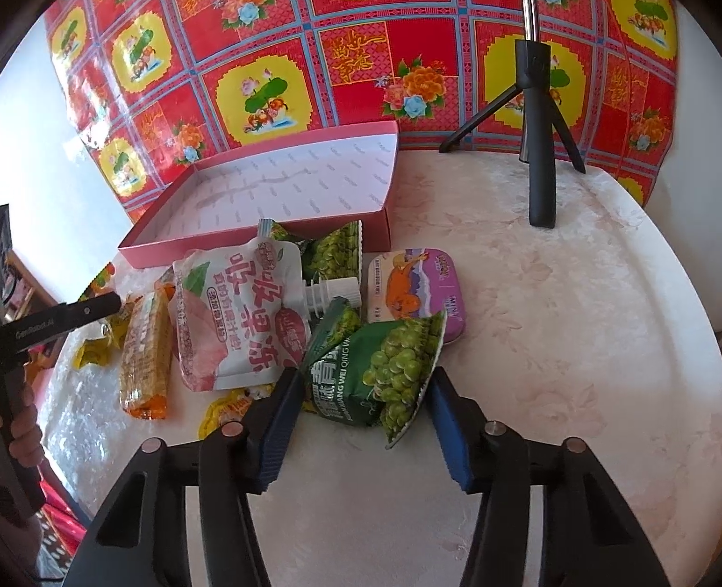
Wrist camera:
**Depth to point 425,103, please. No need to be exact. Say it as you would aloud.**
twenty-four centimetres

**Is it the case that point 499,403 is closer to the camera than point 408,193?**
yes

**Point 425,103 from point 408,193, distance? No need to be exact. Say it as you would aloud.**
eleven centimetres

